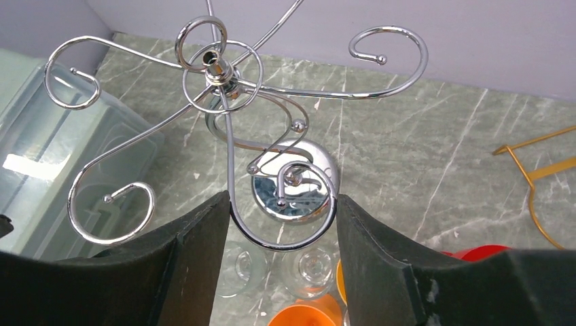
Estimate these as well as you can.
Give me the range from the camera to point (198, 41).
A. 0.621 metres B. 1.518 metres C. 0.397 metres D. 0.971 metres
A. 0.621 metres
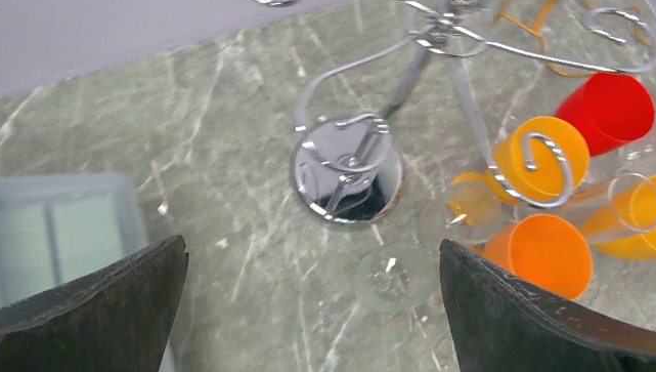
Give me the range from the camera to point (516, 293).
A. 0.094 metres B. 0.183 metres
A. 0.094 metres
